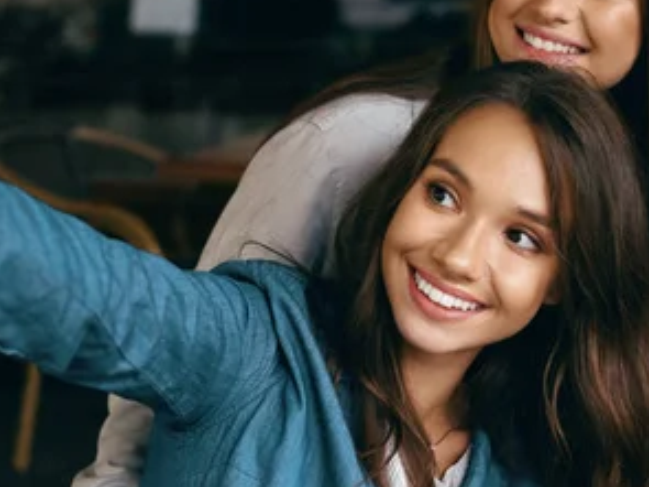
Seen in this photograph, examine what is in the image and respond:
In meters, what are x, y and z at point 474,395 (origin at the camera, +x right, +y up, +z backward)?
(0.16, -0.16, -1.74)

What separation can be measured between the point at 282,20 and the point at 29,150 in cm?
194

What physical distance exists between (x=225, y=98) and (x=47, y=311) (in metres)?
6.02

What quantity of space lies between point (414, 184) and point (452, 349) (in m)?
0.17

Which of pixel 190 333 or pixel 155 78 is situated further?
pixel 155 78

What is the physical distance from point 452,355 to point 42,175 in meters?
3.85

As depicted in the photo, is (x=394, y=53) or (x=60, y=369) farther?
(x=394, y=53)

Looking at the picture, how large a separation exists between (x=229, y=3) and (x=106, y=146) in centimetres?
128

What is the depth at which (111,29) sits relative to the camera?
7.33 metres

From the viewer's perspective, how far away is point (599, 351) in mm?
1681

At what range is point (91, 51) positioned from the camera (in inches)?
288

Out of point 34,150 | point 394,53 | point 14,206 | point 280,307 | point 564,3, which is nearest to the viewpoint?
point 14,206

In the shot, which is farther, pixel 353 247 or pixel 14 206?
pixel 353 247

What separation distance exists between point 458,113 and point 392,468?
0.36 meters

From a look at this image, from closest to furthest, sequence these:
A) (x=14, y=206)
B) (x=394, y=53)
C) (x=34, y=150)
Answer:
(x=14, y=206)
(x=34, y=150)
(x=394, y=53)

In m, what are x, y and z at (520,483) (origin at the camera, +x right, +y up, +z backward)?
(0.20, -0.25, -1.71)

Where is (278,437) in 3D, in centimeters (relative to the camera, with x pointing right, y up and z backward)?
(-4, -18, -153)

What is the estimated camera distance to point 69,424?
494 centimetres

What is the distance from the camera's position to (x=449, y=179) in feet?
5.27

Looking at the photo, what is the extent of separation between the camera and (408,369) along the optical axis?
5.46 feet

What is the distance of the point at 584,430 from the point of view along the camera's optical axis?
168 cm

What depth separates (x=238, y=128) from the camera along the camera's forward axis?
7.02 m

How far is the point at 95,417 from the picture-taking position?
4.97 meters
